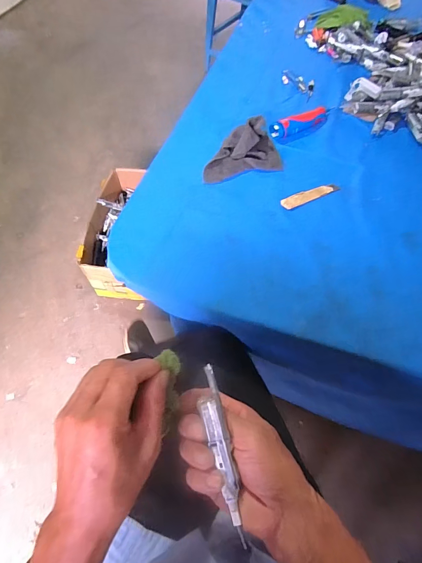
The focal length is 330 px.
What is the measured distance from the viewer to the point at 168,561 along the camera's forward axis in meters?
0.34

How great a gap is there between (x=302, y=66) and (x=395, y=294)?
0.60 meters

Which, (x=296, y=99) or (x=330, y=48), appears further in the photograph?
(x=330, y=48)

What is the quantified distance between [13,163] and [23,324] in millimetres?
793

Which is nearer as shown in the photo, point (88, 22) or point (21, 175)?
point (21, 175)

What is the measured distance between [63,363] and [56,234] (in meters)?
0.55

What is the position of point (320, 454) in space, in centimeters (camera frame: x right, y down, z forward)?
(32.7, 51.5, 99.7)

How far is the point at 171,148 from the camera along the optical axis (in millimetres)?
639

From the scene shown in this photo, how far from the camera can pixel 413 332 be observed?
46.8 centimetres

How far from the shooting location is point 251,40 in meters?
0.83

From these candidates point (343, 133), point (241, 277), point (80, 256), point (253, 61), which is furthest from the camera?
point (80, 256)

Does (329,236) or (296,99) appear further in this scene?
(296,99)

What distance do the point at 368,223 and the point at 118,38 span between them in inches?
85.01

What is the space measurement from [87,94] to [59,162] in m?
0.39

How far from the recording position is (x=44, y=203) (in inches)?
56.33

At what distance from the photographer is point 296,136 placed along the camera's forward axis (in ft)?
2.12

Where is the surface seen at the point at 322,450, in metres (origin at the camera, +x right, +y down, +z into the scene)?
(0.333, 0.502, 0.995)

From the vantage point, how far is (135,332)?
3.358 ft

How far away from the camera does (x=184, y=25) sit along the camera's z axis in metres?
2.02

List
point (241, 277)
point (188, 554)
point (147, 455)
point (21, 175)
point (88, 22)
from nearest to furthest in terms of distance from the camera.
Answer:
point (147, 455) < point (188, 554) < point (241, 277) < point (21, 175) < point (88, 22)

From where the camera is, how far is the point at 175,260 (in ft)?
1.71

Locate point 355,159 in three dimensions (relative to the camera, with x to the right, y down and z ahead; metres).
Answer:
(0.273, -0.231, 0.632)

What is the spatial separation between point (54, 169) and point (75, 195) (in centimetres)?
17.7
